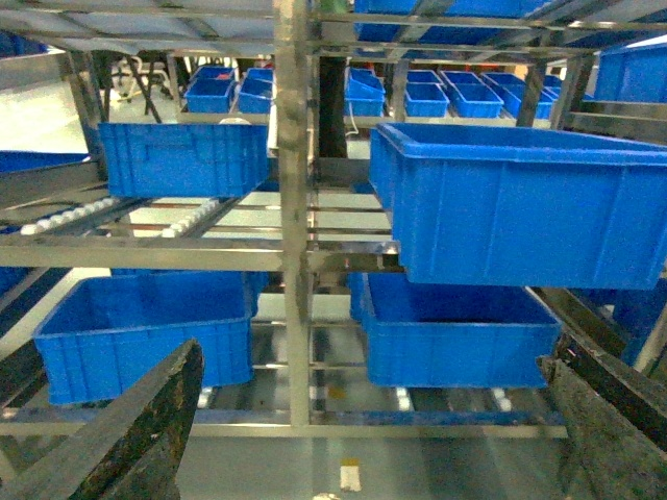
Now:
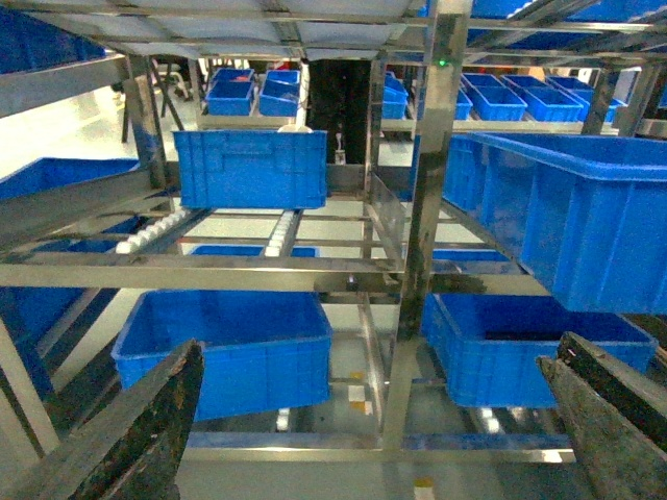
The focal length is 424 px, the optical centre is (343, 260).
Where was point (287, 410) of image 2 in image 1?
[209, 390]
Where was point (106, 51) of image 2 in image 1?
[48, 47]
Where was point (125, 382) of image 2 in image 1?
[46, 360]
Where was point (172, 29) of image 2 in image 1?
[91, 25]
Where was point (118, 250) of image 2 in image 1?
[22, 232]
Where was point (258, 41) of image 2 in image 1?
[179, 36]
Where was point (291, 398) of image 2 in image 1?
[212, 377]
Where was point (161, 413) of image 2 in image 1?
on the gripper
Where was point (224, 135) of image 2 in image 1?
[147, 127]
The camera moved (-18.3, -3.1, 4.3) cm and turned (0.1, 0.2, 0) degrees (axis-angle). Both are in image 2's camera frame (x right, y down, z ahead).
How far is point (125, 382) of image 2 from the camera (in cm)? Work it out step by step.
In image 1: (46, 360)
Lens distortion: small
Without the rotation = (46, 360) rotated by (-0.1, -0.2, 0) degrees = (44, 361)
Parallax in x = 44 - 125 = -81 px
Pixels from centre = 44 - 343 = -299 px
Depth = (focal length * move right - pixels from centre * move ahead) / parallax = (424 * (-18.3) - (-299) * 4.3) / (-81) = (-7759.2 - (-1285.7)) / (-81) = -6473.5 / (-81) = 79.9 cm
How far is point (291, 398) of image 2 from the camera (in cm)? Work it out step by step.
In image 1: (212, 377)
Lens distortion: small
Without the rotation = (212, 377) rotated by (-0.1, -0.2, 0) degrees = (210, 378)
Parallax in x = 210 - 291 = -81 px
Pixels from centre = 210 - 343 = -133 px
Depth = (focal length * move right - pixels from centre * move ahead) / parallax = (424 * (-18.3) - (-133) * 4.3) / (-81) = (-7759.2 - (-571.9)) / (-81) = -7187.3 / (-81) = 88.7 cm
